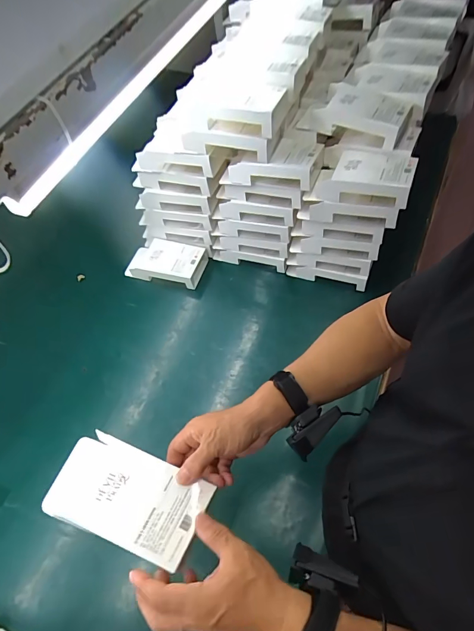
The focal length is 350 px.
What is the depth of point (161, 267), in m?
0.837
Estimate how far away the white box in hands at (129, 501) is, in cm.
40.5
